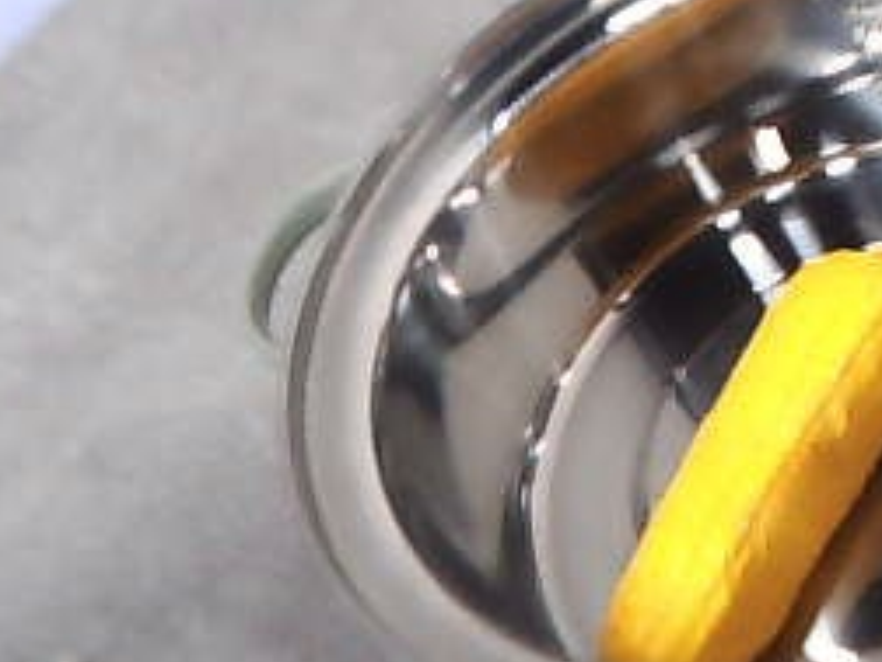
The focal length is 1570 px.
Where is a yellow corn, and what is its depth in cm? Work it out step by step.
Location: (775, 464)
Endpoints: (702, 428), (845, 516)
Span in pixels = √((845 − 702)² + (516 − 428)²) = 168 px
Physical span ≈ 4.1 cm
Distance from the camera = focal length × physical span / span in pixels = 1570 × 4.1 / 168 = 38.3 cm
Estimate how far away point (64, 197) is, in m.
0.690
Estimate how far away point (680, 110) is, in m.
0.430
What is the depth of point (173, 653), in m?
0.521
